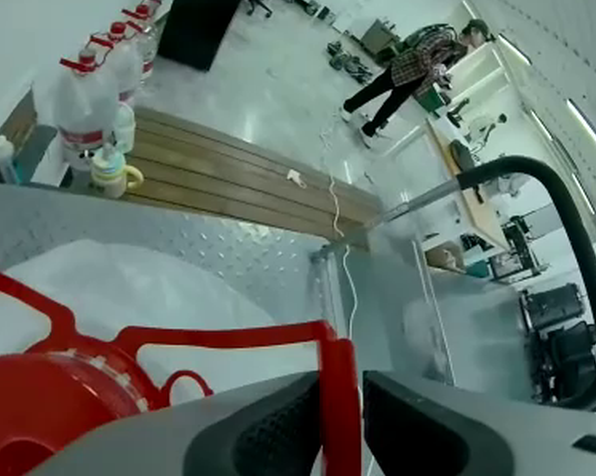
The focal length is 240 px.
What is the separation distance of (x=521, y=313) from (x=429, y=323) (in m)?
3.819

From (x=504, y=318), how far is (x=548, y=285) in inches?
75.81

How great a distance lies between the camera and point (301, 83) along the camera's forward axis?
2289mm

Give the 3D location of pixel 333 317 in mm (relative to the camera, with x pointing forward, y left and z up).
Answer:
(709, -104, -244)

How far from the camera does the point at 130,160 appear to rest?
3.015 feet

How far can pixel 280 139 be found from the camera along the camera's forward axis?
1.716 m

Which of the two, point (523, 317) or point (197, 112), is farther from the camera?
point (523, 317)

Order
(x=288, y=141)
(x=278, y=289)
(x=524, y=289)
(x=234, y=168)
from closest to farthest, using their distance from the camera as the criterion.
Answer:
(x=278, y=289) → (x=234, y=168) → (x=288, y=141) → (x=524, y=289)

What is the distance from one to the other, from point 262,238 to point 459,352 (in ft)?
4.651

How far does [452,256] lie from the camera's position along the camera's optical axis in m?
1.982

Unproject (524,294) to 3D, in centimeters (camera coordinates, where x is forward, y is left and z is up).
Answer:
(282.0, -369.2, -90.2)

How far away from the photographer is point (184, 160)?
42.64 inches

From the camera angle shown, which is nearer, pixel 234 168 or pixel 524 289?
pixel 234 168

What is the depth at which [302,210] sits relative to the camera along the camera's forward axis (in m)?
1.359

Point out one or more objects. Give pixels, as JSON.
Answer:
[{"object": "thin red handle", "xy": [218, 334]}]

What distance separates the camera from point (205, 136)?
123.7 cm

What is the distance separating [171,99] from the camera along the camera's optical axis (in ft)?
4.412

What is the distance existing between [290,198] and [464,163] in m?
1.364
